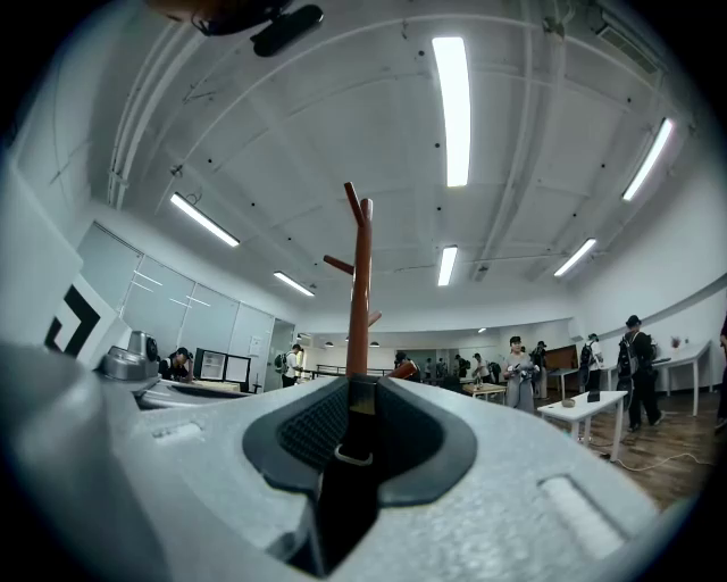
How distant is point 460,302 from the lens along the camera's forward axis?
13.108 feet

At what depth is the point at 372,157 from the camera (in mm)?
1864

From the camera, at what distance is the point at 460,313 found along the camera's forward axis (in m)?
3.92

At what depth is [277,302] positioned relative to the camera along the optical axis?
4.34m

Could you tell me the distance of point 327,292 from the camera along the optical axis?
16.958 feet

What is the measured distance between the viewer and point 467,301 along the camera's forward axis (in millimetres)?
3944

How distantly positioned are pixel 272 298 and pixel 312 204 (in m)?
2.75

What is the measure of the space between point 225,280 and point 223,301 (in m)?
0.46

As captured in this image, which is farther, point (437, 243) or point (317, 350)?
point (317, 350)

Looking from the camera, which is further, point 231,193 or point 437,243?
point 437,243

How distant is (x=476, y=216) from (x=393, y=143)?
180.3 centimetres

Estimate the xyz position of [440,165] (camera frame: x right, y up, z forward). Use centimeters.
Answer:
(96.4, 166.3, 183.4)

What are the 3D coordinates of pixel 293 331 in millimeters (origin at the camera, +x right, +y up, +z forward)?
(-2233, -1186, 4986)

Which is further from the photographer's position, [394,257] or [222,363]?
[394,257]

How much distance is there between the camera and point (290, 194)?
2.42m

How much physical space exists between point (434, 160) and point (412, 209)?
2.837ft

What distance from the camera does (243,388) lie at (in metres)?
2.56
